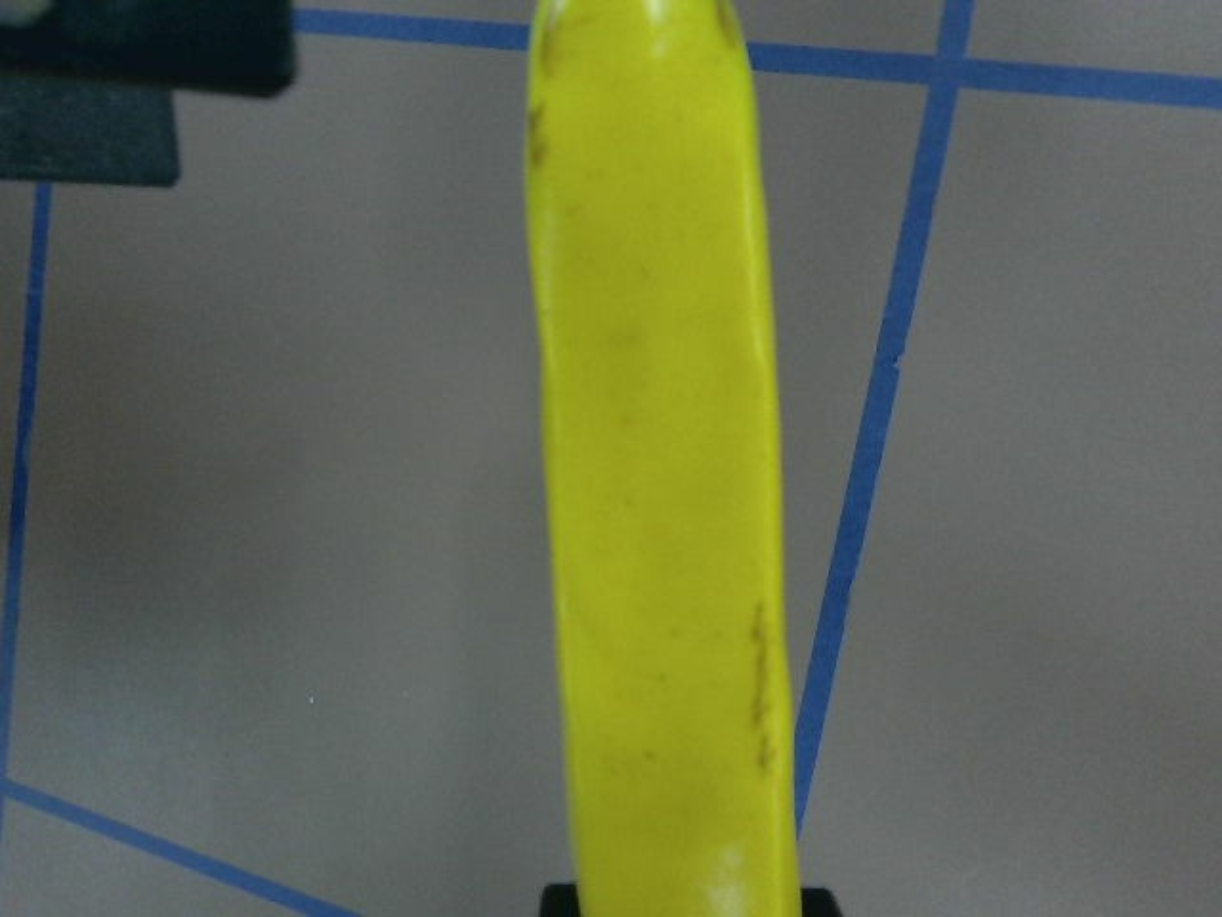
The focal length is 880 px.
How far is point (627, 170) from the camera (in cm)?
11.5
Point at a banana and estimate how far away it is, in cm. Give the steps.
Position in the image: (646, 224)
Edge pixels: (547, 467), (777, 450)
Size in pixels = √((777 − 547)² + (467 − 450)²) = 231 px
Physical size ≈ 3.3 cm
Depth = focal length × physical size / size in pixels = 880 × 3.3 / 231 = 12.6 cm
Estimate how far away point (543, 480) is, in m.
0.37
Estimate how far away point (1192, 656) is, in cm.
30.6
